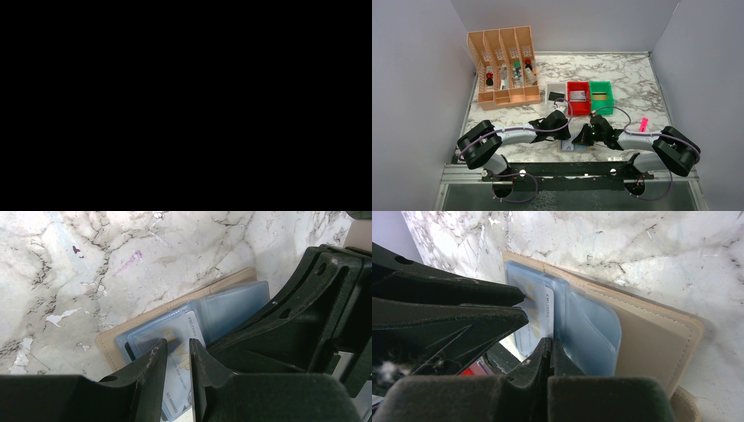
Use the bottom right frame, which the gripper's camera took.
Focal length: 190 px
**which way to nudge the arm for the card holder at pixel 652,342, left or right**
right

